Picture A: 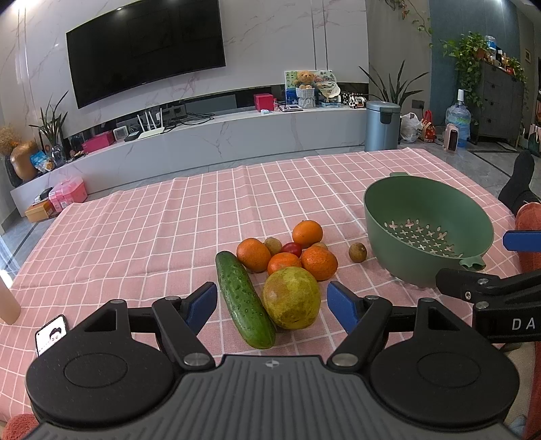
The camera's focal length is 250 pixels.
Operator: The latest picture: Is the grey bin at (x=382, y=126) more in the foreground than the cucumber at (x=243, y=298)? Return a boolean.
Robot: false
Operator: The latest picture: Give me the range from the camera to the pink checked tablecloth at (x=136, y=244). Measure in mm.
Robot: 415 millimetres
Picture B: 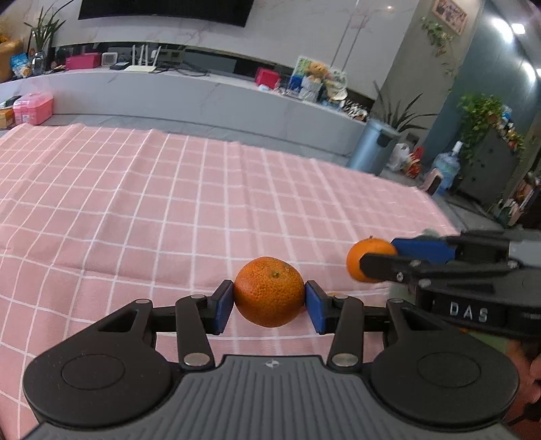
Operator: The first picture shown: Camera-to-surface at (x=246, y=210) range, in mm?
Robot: 471 millimetres
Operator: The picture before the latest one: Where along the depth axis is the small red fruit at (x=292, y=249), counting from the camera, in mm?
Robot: 341 millimetres
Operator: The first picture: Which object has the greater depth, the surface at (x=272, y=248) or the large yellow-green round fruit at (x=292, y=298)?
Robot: the surface at (x=272, y=248)
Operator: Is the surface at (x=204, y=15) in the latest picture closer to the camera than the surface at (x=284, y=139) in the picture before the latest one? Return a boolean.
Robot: true
